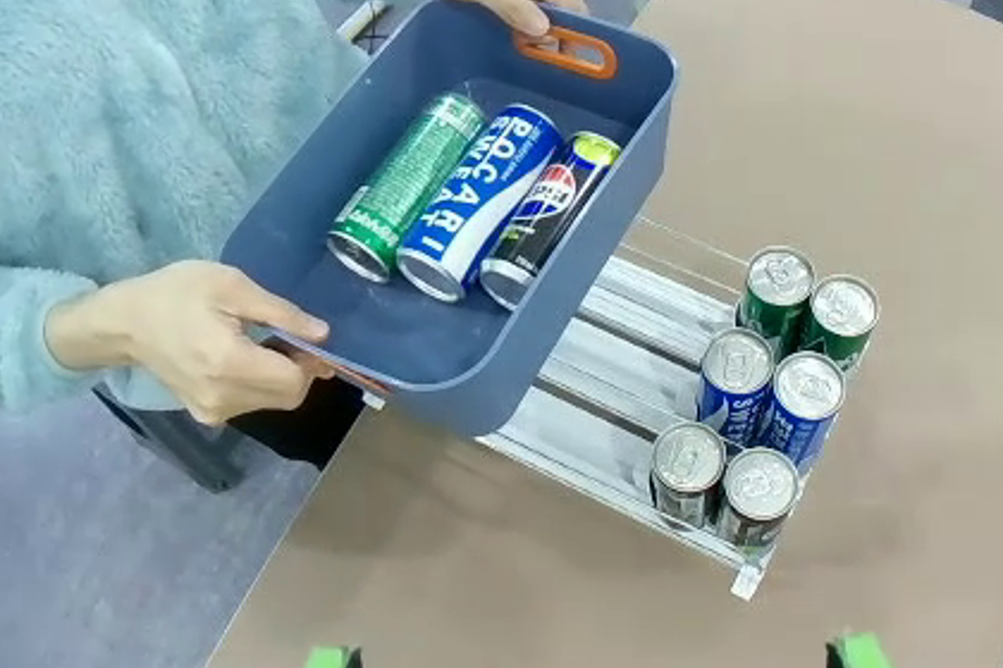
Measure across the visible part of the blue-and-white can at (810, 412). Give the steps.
Real span ≈ 4.7 cm
Edge pixels: (772, 394), (833, 423)
Span in pixels = √((833 − 772)² + (423 − 394)²) = 68 px
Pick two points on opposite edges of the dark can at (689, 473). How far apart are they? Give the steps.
Real span ≈ 4.6 cm
Edge pixels: (653, 467), (719, 479)
Span in pixels = √((719 − 653)² + (479 − 467)²) = 67 px
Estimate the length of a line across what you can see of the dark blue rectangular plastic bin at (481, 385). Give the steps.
Real span ≈ 29.5 cm
Edge pixels: (343, 367), (576, 18)
Span in pixels = √((576 − 343)² + (367 − 18)²) = 420 px
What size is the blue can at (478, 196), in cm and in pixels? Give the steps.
Real span ≈ 14.5 cm
Edge pixels: (420, 287), (534, 110)
Span in pixels = √((534 − 420)² + (287 − 110)²) = 211 px
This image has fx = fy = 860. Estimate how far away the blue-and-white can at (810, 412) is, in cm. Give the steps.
Distance = focal length × real span / span in pixels = 860 × 4.7 / 68 = 59.4 cm
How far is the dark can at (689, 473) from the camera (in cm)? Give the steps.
Distance = focal length × real span / span in pixels = 860 × 4.6 / 67 = 59.0 cm
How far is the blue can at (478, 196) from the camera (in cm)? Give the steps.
Distance = focal length × real span / span in pixels = 860 × 14.5 / 211 = 59.1 cm
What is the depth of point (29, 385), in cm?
47.2
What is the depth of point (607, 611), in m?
0.672
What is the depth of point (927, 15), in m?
0.915
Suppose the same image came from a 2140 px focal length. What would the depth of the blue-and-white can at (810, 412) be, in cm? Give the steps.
Distance = focal length × real span / span in pixels = 2140 × 4.7 / 68 = 147.9 cm
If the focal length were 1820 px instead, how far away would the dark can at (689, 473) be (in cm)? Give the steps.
Distance = focal length × real span / span in pixels = 1820 × 4.6 / 67 = 125.0 cm
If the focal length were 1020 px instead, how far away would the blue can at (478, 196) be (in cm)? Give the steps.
Distance = focal length × real span / span in pixels = 1020 × 14.5 / 211 = 70.1 cm
